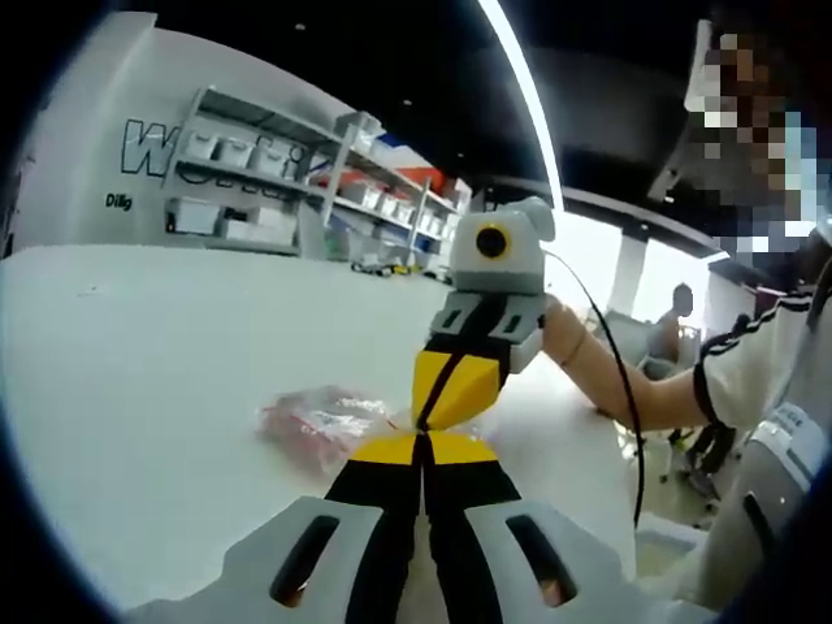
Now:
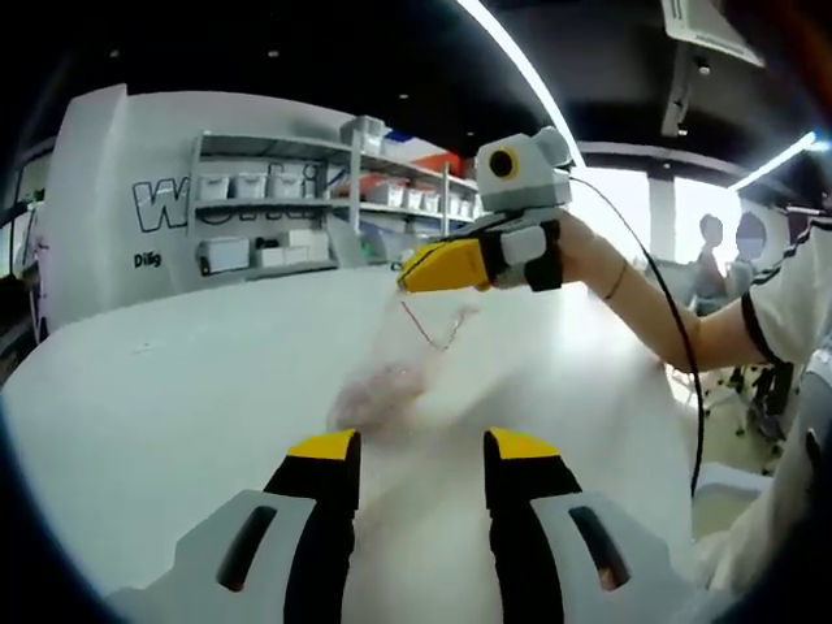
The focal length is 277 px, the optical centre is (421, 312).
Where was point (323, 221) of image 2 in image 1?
[295, 206]
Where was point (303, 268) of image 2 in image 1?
[264, 248]
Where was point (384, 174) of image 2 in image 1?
[365, 174]
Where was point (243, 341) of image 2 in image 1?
[190, 308]
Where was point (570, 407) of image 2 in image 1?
[516, 441]
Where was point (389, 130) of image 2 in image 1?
[383, 132]
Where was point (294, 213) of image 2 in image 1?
[270, 192]
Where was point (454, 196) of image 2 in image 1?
[428, 212]
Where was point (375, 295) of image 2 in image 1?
[330, 291]
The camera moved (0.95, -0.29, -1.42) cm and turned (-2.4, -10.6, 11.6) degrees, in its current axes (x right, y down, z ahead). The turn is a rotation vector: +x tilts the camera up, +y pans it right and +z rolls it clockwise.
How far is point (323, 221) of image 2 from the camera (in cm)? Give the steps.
In image 1: (295, 206)
Lens distortion: too large to triangulate
Depth by eye ≈ 338.4 cm
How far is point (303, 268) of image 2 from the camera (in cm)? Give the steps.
In image 1: (264, 248)
Lens distortion: too large to triangulate
Depth by eye ≈ 269.7 cm
